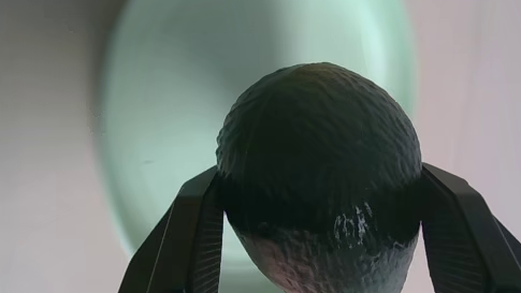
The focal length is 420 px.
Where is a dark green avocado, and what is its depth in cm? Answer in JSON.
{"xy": [319, 154], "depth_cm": 9.6}
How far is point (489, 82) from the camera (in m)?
0.387
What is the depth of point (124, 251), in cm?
17.8
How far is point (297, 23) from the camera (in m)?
0.211
